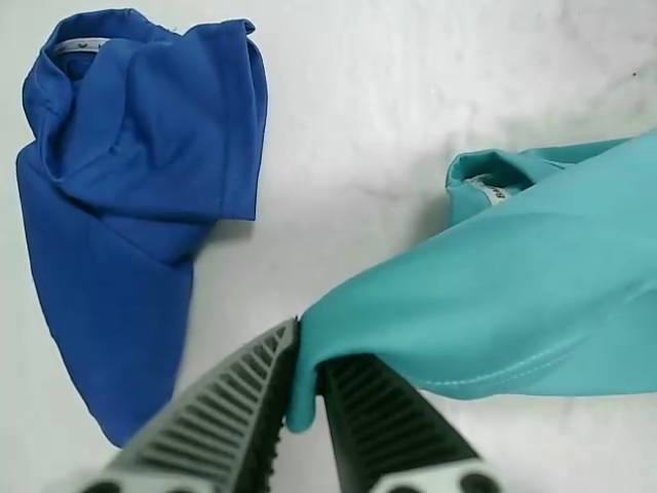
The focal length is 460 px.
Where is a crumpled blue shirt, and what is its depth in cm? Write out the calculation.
Pixel: (124, 185)
Opposite edges: (113, 442), (151, 23)
Size in the image = sqrt((151 - 113)^2 + (442 - 23)^2) = 421 px
Real size: about 23.2 cm
Depth = focal length * real size / size in the image = 460 * 23.2 / 421 = 25.3 cm
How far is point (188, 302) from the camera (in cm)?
25.3
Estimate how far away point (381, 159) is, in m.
0.237
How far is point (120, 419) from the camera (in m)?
0.248
